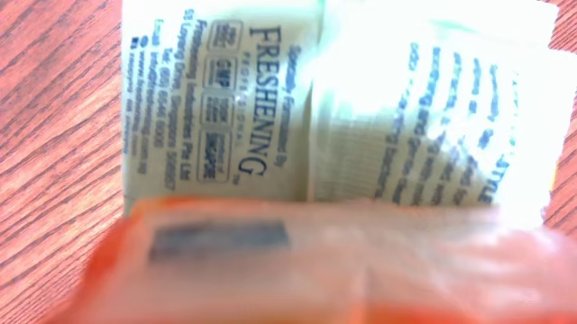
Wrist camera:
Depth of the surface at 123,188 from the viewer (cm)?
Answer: Around 14.2cm.
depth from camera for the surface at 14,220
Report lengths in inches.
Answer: Roughly 5.6in from the viewpoint.
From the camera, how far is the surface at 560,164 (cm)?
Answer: Estimated at 17.2cm.
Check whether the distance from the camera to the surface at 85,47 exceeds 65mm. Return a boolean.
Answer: true
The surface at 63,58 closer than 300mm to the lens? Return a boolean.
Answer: true
